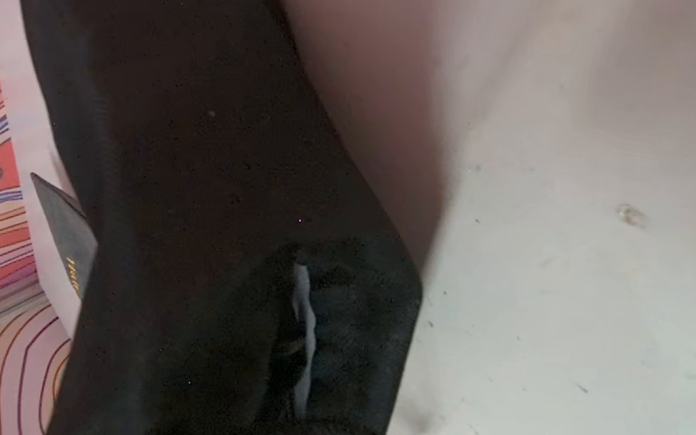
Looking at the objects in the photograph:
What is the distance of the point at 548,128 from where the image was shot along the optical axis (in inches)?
5.95

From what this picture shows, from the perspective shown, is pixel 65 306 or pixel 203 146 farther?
pixel 65 306

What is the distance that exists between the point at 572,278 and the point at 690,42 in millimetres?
70

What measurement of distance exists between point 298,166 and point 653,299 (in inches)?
3.88

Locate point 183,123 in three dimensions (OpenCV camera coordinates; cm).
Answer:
(-4.3, -2.4, 14.8)

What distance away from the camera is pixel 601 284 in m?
0.159

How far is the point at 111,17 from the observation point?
16.2 cm

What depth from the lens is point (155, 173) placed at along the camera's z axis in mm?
139

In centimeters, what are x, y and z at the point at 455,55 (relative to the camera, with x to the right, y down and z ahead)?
(3.1, -4.4, 16.3)

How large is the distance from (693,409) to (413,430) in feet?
0.430

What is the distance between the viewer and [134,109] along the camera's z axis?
0.146m

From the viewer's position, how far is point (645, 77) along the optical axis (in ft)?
0.417

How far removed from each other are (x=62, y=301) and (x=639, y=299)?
33.02 inches

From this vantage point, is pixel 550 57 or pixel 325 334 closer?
pixel 550 57

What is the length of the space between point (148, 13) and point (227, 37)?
2.4cm

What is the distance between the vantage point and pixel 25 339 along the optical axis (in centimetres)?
92.2

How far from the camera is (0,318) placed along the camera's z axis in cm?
91.5

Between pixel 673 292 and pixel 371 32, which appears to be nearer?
pixel 673 292

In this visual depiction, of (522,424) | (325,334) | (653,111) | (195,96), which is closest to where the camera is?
(653,111)

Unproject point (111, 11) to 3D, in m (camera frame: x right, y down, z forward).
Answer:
(-0.069, -0.057, 0.163)

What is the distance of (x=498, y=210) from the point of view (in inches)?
6.89

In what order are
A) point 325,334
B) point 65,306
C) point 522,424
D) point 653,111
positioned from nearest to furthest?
point 653,111
point 325,334
point 522,424
point 65,306

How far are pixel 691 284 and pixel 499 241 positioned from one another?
5.5cm
